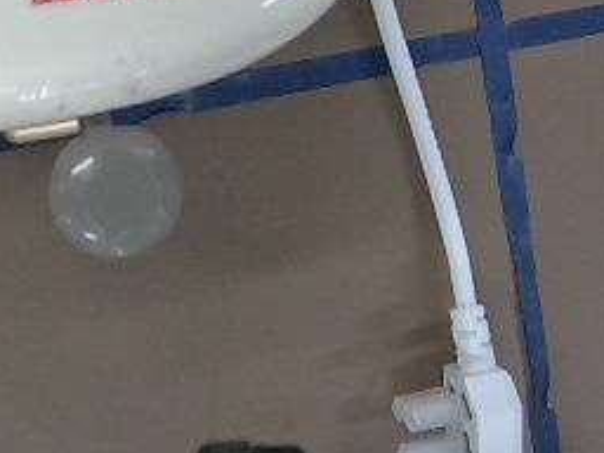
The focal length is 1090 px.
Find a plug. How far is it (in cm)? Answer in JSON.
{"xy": [465, 418], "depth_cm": 35.6}
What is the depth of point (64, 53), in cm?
17.8
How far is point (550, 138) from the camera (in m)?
0.372
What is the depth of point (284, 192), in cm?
35.5
